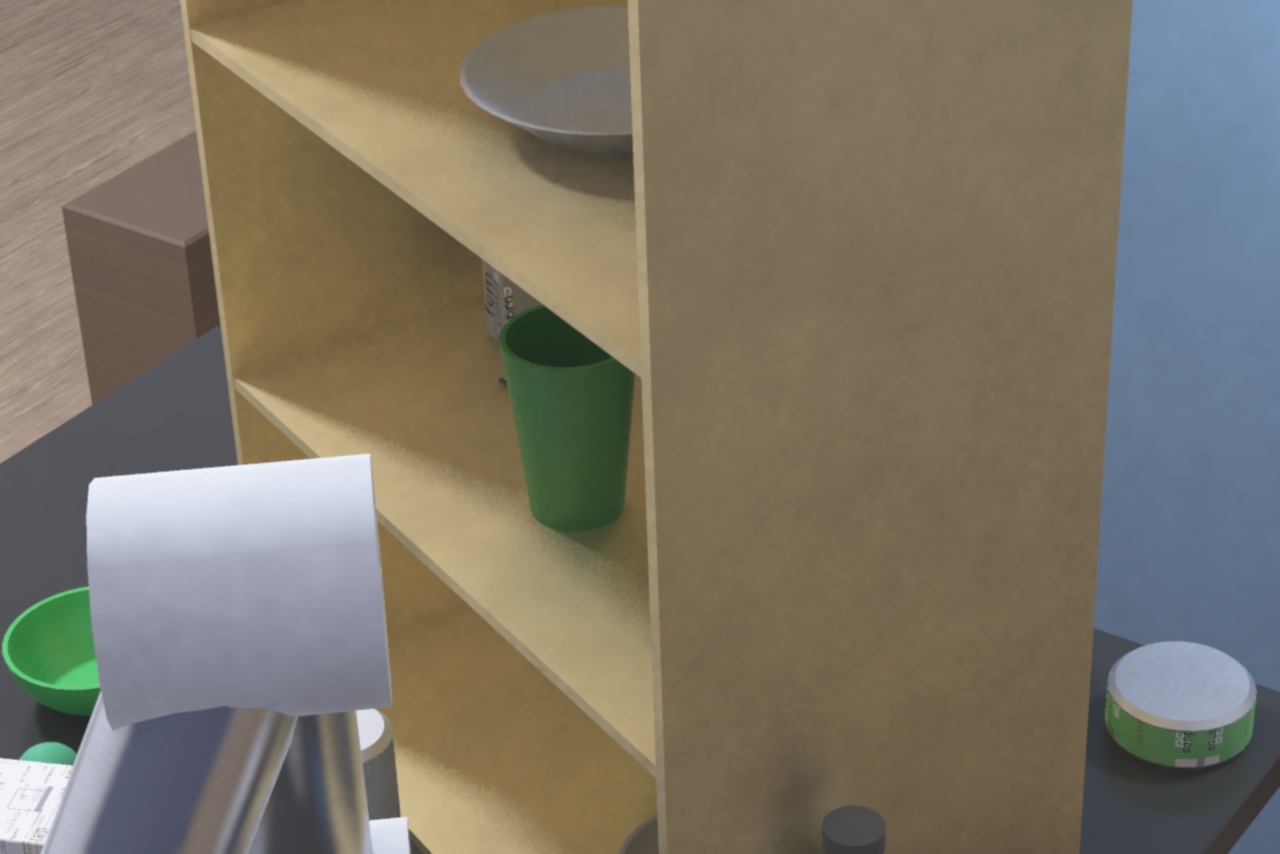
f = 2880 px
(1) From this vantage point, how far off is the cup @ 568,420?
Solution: 144 centimeters.
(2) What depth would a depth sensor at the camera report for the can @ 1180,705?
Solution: 165 centimeters.
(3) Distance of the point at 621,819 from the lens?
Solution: 162 centimeters.
